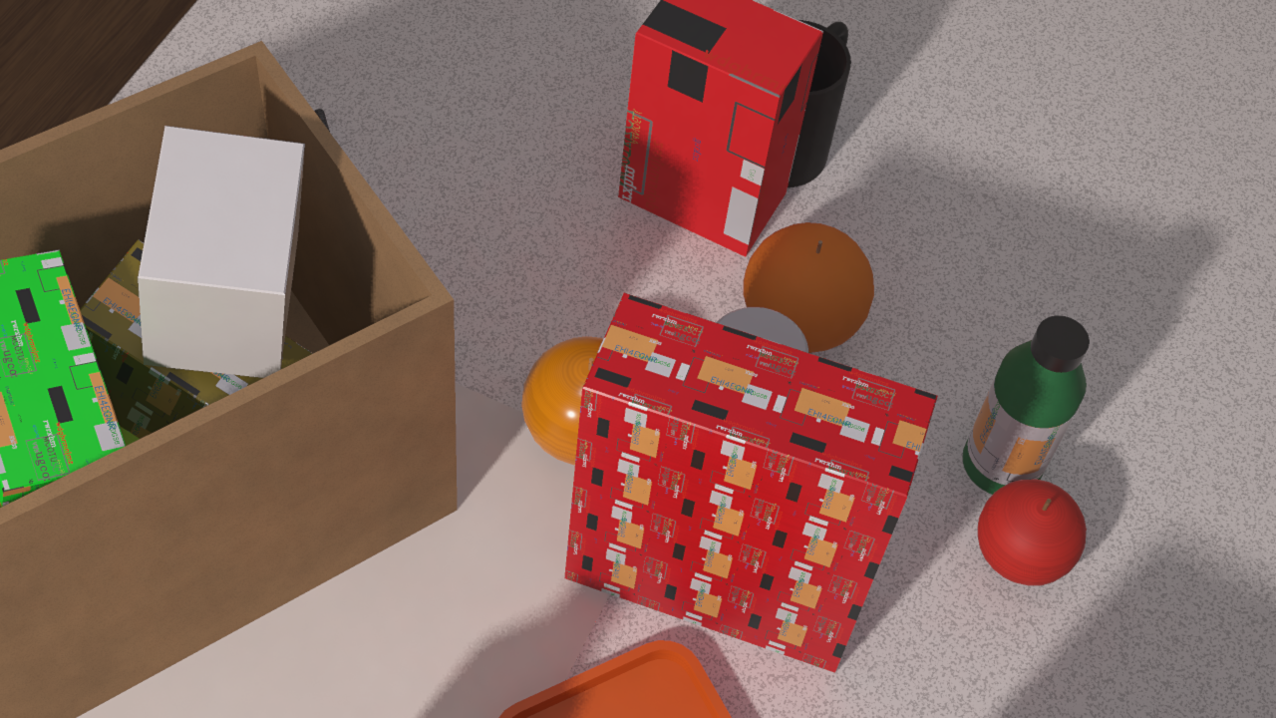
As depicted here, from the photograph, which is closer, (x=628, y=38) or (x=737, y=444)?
(x=737, y=444)

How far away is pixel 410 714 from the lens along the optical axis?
101.9 centimetres

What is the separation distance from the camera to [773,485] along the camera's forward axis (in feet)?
2.980

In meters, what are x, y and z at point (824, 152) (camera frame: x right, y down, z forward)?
(0.126, -0.140, 1.233)

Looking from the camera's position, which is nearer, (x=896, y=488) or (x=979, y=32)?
(x=896, y=488)

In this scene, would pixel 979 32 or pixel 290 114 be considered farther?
pixel 979 32

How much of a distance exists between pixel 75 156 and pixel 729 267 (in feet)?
1.424

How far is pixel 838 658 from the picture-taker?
1.035 meters

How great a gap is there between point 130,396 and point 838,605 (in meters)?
0.395

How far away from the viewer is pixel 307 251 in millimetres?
1083

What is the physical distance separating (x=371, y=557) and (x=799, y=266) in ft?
1.023

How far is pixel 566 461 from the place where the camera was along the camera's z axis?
1.086 metres

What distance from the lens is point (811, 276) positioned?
1.114 m

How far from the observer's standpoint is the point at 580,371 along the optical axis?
1.066m

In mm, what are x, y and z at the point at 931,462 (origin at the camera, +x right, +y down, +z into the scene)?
(182, 64, 1135)

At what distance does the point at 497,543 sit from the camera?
108.1 cm

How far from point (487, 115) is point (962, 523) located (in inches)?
16.89

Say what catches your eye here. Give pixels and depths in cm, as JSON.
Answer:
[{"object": "bottle", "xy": [1028, 406], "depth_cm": 104.3}]
